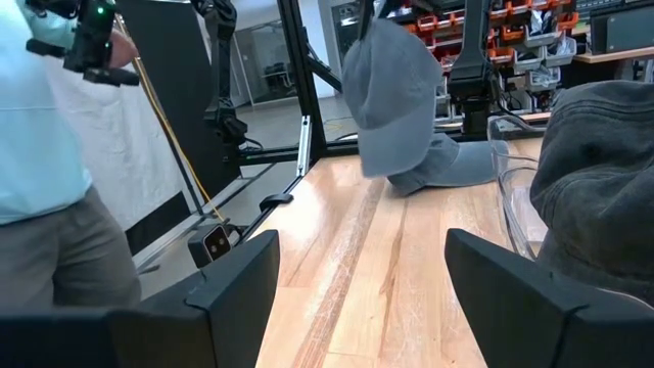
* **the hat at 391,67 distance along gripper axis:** 0.383 metres.
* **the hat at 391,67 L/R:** Right.
